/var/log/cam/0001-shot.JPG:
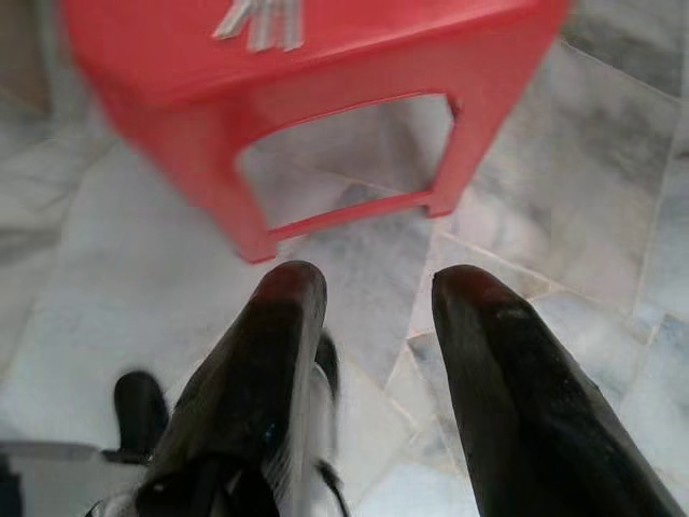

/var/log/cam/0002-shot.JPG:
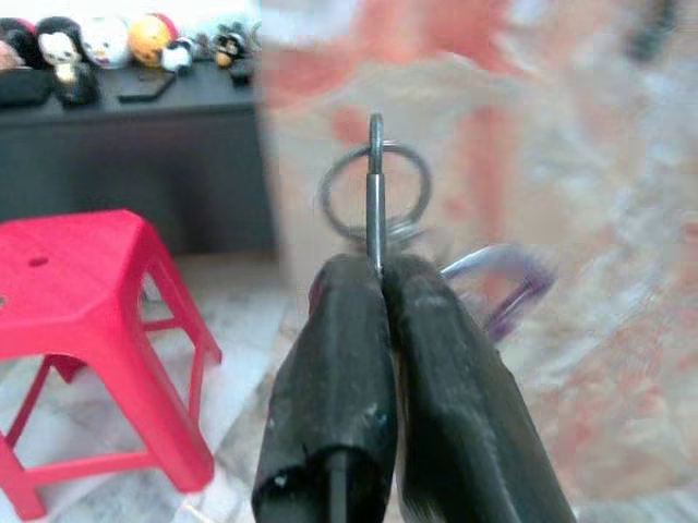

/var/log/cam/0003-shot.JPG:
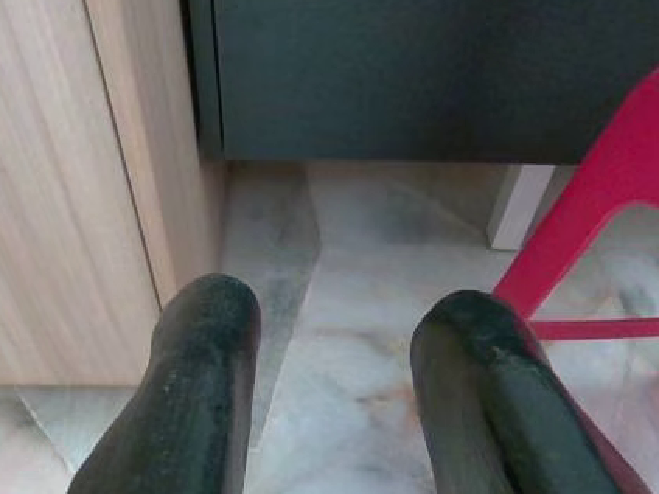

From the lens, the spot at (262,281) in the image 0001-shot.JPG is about 9 cm away.
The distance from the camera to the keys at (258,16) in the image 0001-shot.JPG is 21 cm.
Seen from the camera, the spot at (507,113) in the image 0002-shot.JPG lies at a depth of 24 cm.
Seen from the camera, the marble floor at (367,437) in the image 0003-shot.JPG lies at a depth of 65 cm.
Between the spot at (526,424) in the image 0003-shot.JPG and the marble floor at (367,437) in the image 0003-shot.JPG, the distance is 61 cm.
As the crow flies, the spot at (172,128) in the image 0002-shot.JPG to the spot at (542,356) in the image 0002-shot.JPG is 74 cm.
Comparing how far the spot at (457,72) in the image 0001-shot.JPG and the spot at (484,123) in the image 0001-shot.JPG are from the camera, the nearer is the spot at (457,72) in the image 0001-shot.JPG.
